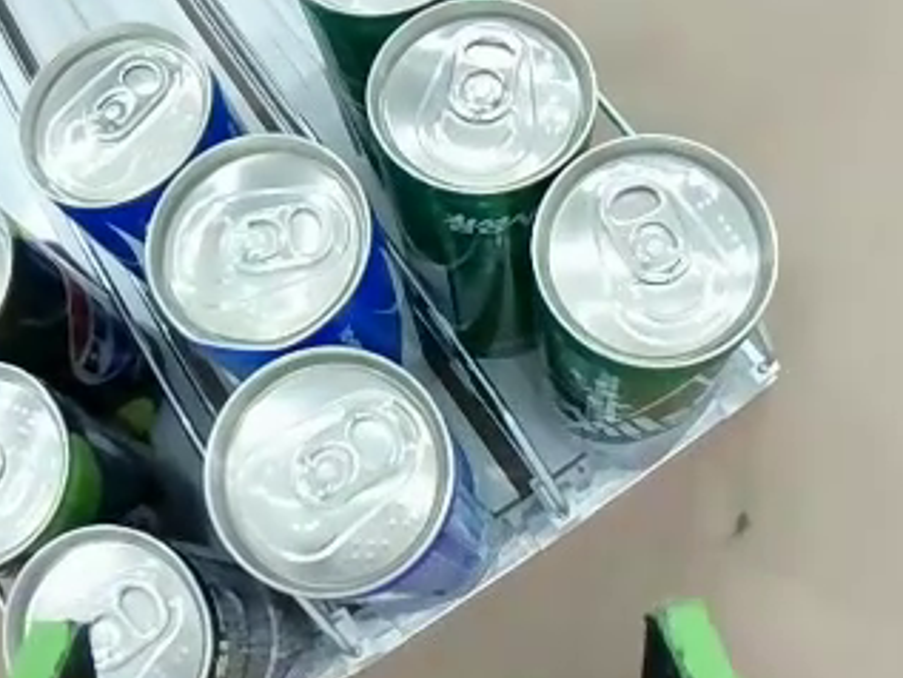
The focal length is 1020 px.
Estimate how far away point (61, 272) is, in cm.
28.4
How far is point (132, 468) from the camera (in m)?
0.274
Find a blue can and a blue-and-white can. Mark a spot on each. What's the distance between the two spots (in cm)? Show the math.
Blue can: at (123, 106), depth: about 24.2 cm
Blue-and-white can: at (340, 488), depth: about 20.5 cm
Offset in the image plane: about 10.1 cm
Depth offset = 24.2 - 20.5 = 3.7 cm
Straight-line distance = sqrt(offset in the image plane^2 + depth offset^2) = sqrt(10.1^2 + 3.7^2) = 10.8 cm
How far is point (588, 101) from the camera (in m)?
0.222
